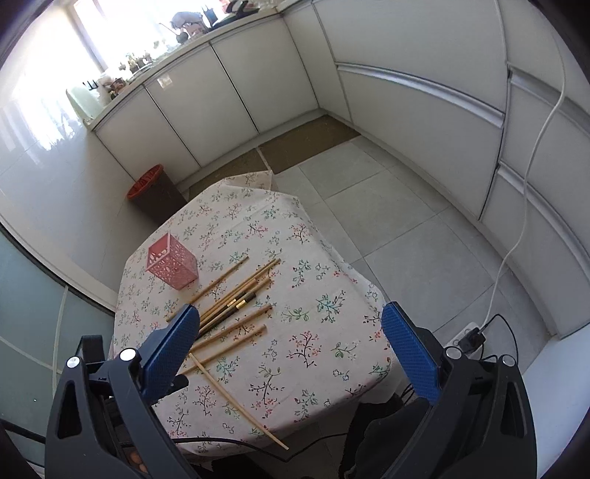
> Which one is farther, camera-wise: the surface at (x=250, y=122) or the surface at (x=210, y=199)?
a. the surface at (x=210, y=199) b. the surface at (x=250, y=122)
b. the surface at (x=250, y=122)
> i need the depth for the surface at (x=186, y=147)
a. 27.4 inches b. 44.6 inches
b. 44.6 inches
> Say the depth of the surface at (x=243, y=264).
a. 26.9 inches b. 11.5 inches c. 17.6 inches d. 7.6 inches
c. 17.6 inches
